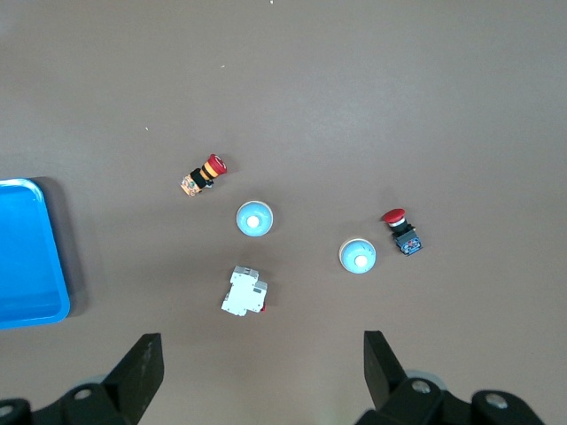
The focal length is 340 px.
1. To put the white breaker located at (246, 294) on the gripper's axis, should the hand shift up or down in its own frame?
down
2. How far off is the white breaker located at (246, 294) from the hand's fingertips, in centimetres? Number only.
45
